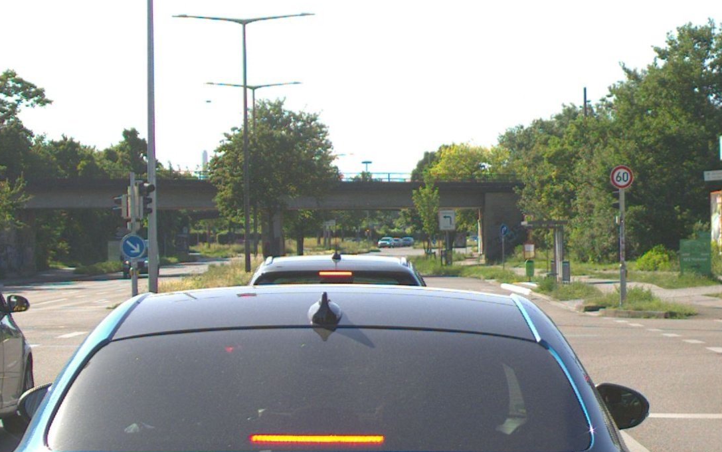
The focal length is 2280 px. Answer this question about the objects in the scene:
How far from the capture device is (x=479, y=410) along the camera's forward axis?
5.16 meters

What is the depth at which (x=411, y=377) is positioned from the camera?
5233 mm

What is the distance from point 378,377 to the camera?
5.15 meters

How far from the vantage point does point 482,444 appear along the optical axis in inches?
197

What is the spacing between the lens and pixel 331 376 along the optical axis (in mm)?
4980

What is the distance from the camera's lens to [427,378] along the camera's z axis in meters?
5.27

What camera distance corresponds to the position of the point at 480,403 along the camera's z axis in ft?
16.9
